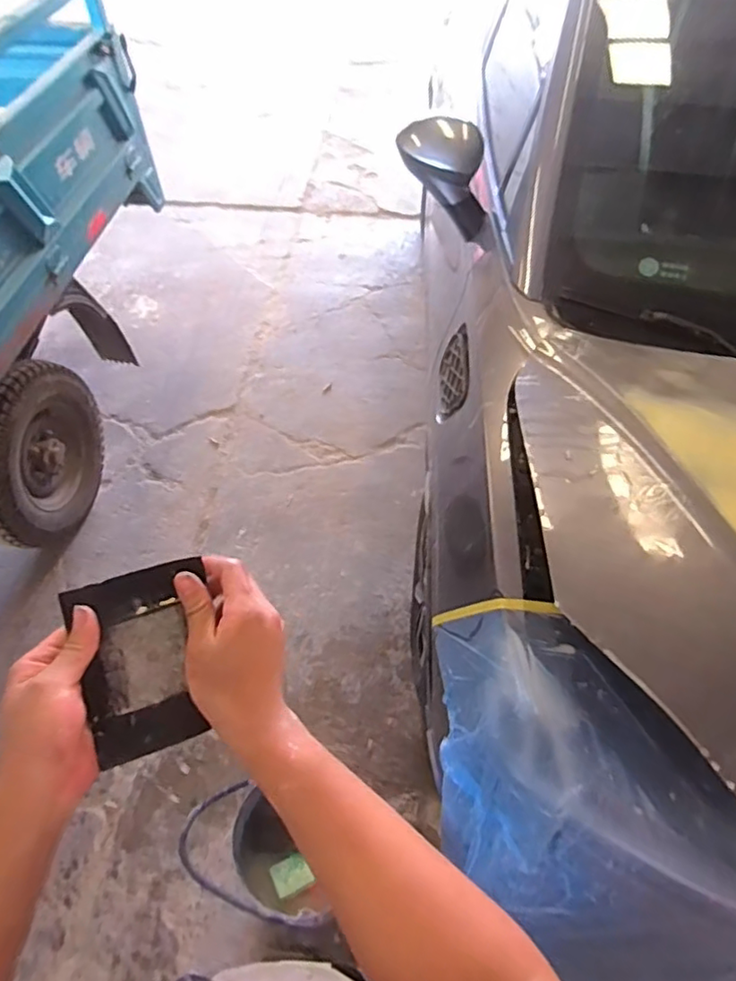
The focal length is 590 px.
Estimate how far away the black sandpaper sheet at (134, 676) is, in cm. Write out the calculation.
Edge pixels: (130, 572), (172, 746)
Real span ≈ 14.3 cm
Span in the image = √((172 - 130)² + (746 - 572)²) = 179 px
Depth = focal length · real span / span in the image = 590 · 14.3 / 179 = 47.1 cm
